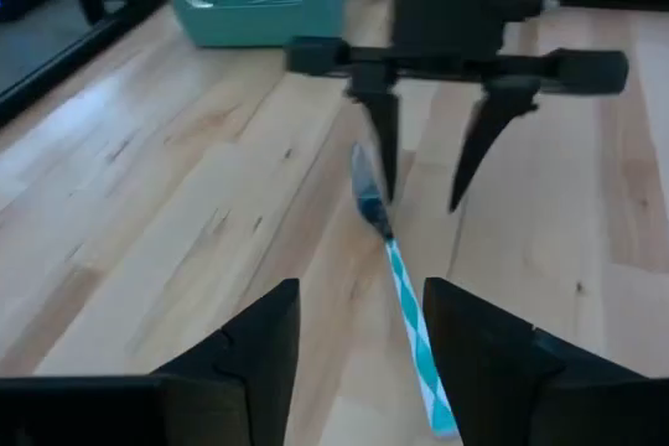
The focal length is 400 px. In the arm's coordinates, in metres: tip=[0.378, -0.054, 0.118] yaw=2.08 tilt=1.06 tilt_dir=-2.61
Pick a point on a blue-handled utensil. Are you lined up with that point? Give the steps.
Blue-handled utensil: pixel (364, 185)
Spot straight below the gripper: (360, 422)
Offset right in the picture ≈ 0.012 m
Offset up in the picture ≈ 0.166 m
Picture right, in the arm's axes = (cos(yaw), sin(yaw)) = (cos(2.08), sin(2.08)) = (-0.487, 0.873)
Picture up, in the arm's axes = (-sin(yaw), cos(yaw)) = (-0.873, -0.487)
Move = offset right · picture right + offset up · picture up = 0.012 · (-0.487, 0.873) + 0.166 · (-0.873, -0.487) = (-0.151, -0.070) m
Target = tip + move = (0.378, -0.054) + (-0.151, -0.070) = (0.227, -0.124) m
Distance to move = √((-0.151)² + (-0.070)²) = 0.166 m
Lined up (within 0.02 m)? 0.166 ≥ 0.02, so no
